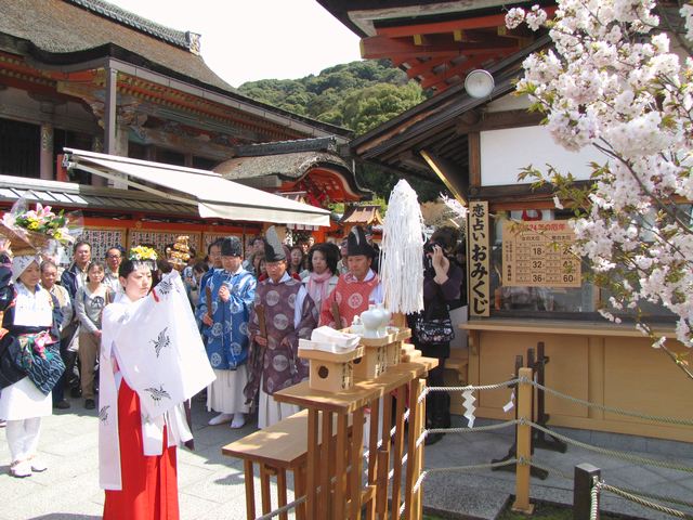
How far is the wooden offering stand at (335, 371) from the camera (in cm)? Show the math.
Edges: (298, 352), (363, 352)
Actual span ~ 32.9 cm
Apparent span = 363 - 298 = 65 px
Focal length ~ 560 px
Distance = focal length * actual span / apparent span = 560 * 32.9 / 65 = 283.4 cm
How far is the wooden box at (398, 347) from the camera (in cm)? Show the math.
Edges: (397, 327), (391, 367)
Actual span ~ 23.9 cm
Apparent span = sqrt((397 - 391)**2 + (367 - 327)**2) = 40 px
Distance = focal length * actual span / apparent span = 560 * 23.9 / 40 = 334.6 cm
